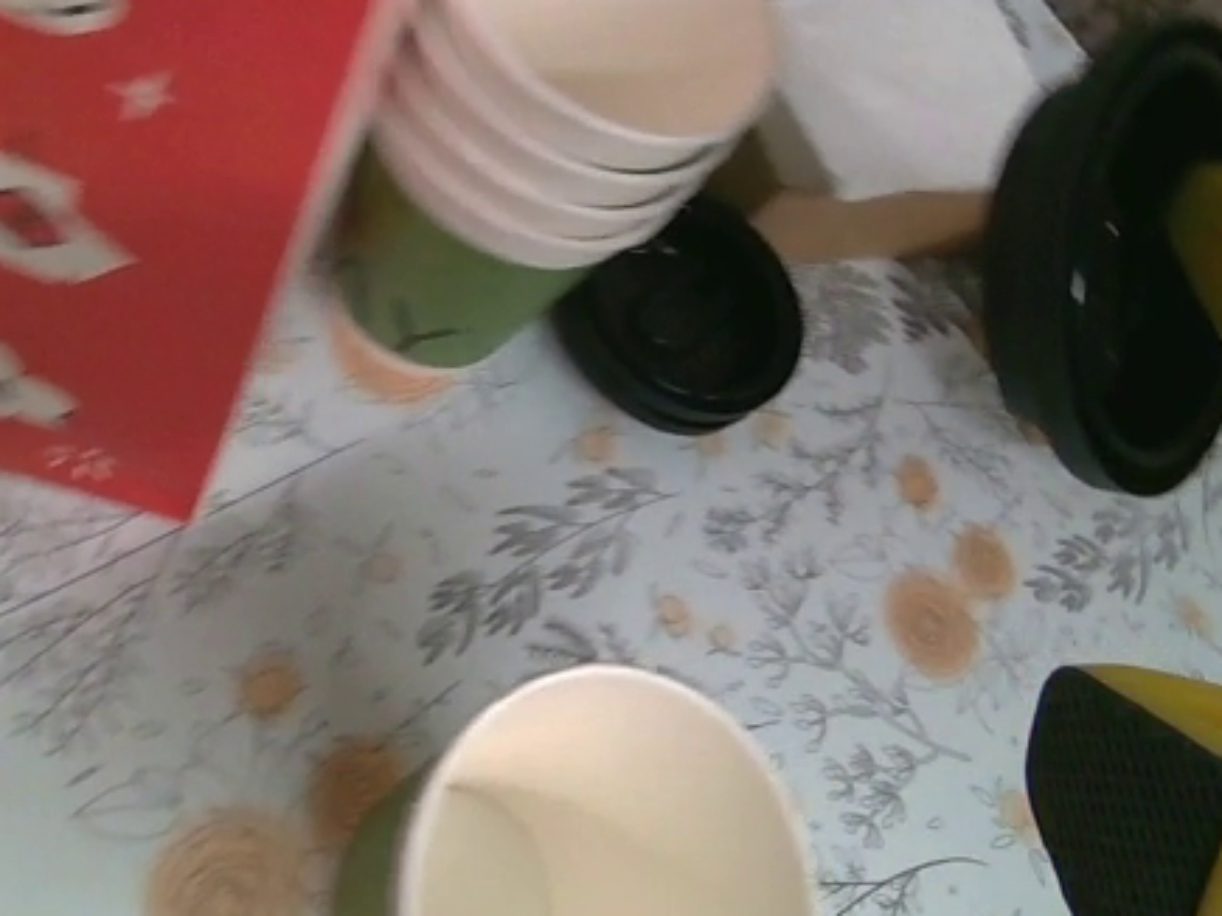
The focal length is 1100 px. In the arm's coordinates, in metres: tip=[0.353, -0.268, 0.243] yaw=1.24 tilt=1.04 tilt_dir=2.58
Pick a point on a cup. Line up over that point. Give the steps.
Cup: pixel (599, 838)
Going straight down, the gripper lands at: (172, 897)
Error right in the image: about 0.101 m
Error up in the image: about 0.013 m
Image right, in the arm's axes = (cos(yaw), sin(yaw)) = (cos(1.24), sin(1.24)) = (0.325, 0.946)
Image up, in the arm's axes = (-sin(yaw), cos(yaw)) = (-0.946, 0.325)
Move = error right * image right + error up * image up = 0.101 * (0.325, 0.946) + 0.013 * (-0.946, 0.325) = (0.021, 0.100) m
Target = tip + move = (0.353, -0.268) + (0.021, 0.100) = (0.374, -0.168) m
Distance to move = sqrt(0.021^2 + 0.100^2) = 0.102 m
Lined up to begin with (within 0.02 m)? 0.102 >= 0.02, so no
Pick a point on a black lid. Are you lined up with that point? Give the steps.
Black lid: pixel (681, 327)
Going straight down, the gripper lands at: (172, 897)
Error right in the image: about 0.152 m
Error up in the image: about 0.183 m
Image right, in the arm's axes = (cos(yaw), sin(yaw)) = (cos(1.24), sin(1.24)) = (0.325, 0.946)
Image up, in the arm's axes = (-sin(yaw), cos(yaw)) = (-0.946, 0.325)
Move = error right * image right + error up * image up = 0.152 * (0.325, 0.946) + 0.183 * (-0.946, 0.325) = (-0.124, 0.203) m
Target = tip + move = (0.353, -0.268) + (-0.124, 0.203) = (0.229, -0.065) m
Distance to move = sqrt((-0.124)^2 + 0.203^2) = 0.238 m
Lined up (within 0.02 m)? 0.238 >= 0.02, so no
